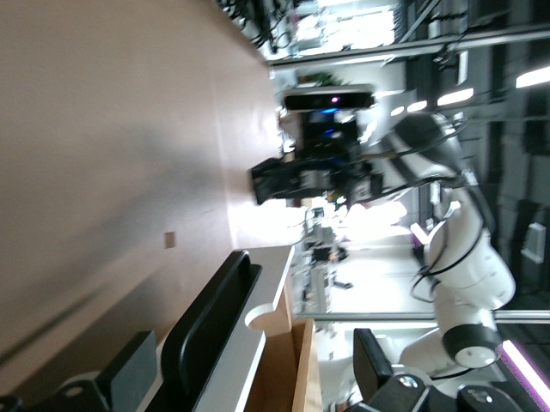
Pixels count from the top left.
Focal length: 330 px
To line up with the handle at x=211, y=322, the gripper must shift left.
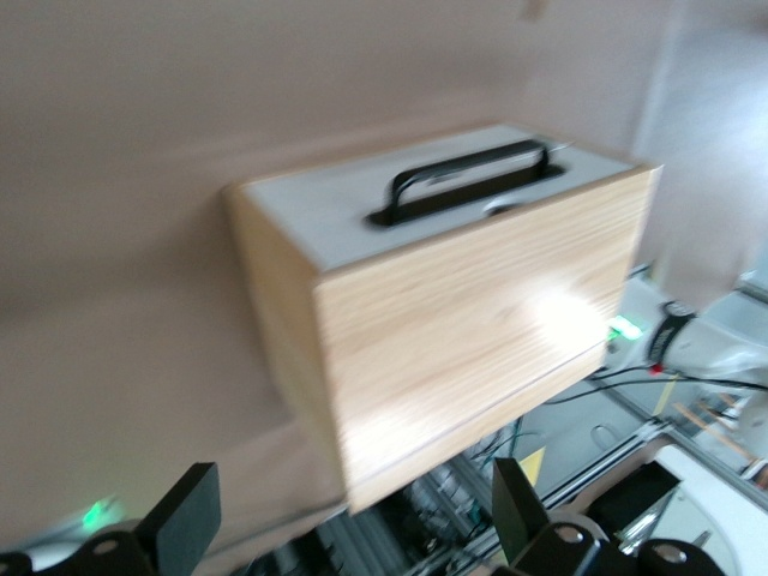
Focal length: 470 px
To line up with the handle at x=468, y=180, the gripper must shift right.
